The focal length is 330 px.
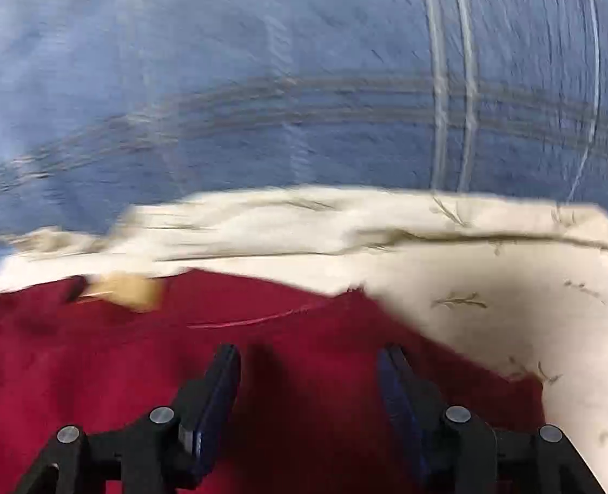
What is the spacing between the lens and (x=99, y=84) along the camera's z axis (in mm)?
146

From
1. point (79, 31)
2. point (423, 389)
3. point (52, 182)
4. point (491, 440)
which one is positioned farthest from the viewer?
point (52, 182)

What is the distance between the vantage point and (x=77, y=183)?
18.6 cm

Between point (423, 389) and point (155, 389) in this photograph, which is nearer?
point (423, 389)

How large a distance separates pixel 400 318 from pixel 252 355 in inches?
2.49

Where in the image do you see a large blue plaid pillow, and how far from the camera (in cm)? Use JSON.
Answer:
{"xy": [245, 84], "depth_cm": 13.8}

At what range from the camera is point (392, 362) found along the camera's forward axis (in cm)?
9.6

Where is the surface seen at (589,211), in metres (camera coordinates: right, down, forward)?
(0.149, -0.021, 0.126)

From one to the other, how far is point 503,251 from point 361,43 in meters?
0.116

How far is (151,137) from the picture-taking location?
0.159 meters

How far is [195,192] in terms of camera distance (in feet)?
0.573

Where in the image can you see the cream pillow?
(597, 327)

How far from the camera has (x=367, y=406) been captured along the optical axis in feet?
0.329

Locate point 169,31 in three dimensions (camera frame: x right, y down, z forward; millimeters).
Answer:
(-65, -106, 127)

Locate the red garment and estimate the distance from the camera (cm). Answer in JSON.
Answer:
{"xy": [83, 354], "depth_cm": 12.6}

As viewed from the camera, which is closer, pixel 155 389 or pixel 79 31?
pixel 155 389

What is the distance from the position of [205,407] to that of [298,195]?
108mm

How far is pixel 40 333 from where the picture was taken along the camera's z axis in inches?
5.87

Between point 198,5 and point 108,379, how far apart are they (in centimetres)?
17.1

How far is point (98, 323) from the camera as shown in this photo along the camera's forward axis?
0.150m
